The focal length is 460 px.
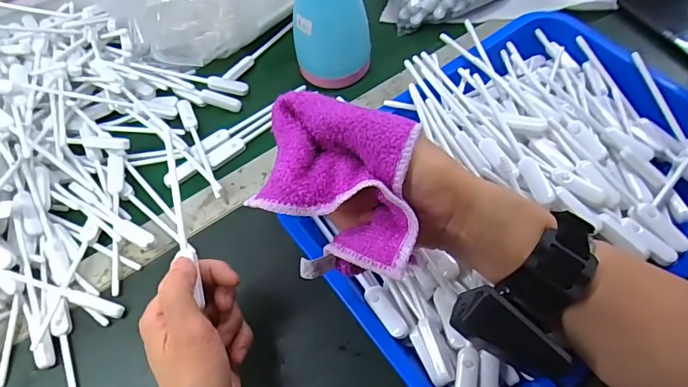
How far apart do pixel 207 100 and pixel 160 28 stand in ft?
0.31

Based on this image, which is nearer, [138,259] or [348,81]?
[138,259]

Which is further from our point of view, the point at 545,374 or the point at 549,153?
the point at 549,153

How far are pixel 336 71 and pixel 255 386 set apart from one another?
1.042 feet

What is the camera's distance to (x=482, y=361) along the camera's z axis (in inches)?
12.37

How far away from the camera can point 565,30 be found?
46.2 cm

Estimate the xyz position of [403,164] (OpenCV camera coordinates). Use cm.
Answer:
(3.4, -1.7, 26.6)

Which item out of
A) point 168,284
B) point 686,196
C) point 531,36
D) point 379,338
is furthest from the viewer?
point 531,36

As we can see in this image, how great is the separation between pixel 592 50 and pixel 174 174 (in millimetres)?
430

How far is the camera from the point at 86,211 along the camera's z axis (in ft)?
1.42

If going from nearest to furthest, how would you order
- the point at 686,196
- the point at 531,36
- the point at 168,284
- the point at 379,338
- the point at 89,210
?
the point at 168,284, the point at 379,338, the point at 686,196, the point at 89,210, the point at 531,36

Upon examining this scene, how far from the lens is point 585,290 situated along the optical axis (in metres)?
0.27

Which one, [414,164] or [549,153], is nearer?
[414,164]

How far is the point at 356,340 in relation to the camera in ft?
1.25

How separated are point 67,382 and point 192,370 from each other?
0.17 m

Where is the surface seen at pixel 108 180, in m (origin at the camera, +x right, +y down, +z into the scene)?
(-0.231, -0.013, 0.447)

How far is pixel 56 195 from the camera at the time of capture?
43.4 centimetres

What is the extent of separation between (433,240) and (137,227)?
0.941ft

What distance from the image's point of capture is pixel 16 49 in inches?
19.75

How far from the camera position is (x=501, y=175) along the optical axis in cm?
36.5

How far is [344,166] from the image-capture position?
28.3 centimetres

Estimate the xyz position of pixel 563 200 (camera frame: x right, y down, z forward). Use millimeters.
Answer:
(171, 6, 357)

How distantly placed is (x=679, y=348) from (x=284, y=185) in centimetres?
25.7
